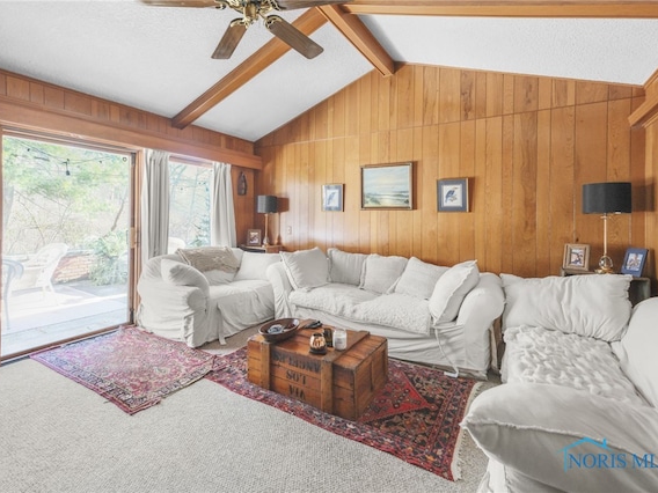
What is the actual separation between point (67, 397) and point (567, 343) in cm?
356

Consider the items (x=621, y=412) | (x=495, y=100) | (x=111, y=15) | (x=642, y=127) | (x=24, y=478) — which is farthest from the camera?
(x=495, y=100)

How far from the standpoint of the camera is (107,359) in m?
2.94

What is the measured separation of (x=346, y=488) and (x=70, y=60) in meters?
3.85

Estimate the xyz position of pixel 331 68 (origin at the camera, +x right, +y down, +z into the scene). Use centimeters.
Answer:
(3, -215, 403)

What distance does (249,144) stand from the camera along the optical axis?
5.29 meters

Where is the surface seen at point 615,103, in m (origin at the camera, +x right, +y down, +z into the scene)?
(2.58, -1.29, 3.11)

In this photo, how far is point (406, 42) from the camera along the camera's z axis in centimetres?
354

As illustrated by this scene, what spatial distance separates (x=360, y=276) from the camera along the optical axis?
4199 millimetres

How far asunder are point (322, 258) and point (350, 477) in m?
2.79

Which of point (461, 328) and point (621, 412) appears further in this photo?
point (461, 328)

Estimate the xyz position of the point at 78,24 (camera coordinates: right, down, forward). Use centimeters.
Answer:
(-196, -173, 252)

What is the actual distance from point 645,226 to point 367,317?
253 centimetres

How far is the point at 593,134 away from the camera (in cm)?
321

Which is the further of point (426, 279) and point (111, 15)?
point (426, 279)

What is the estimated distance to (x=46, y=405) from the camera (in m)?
2.23

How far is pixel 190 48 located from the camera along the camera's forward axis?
305 cm

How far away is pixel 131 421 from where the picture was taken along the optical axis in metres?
2.08

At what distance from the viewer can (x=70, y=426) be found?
203 cm

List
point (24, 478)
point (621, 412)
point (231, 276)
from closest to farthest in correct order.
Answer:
point (621, 412), point (24, 478), point (231, 276)

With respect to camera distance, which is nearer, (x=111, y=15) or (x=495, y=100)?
(x=111, y=15)

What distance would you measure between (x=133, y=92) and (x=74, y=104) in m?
0.57

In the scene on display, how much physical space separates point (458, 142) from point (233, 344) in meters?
3.31
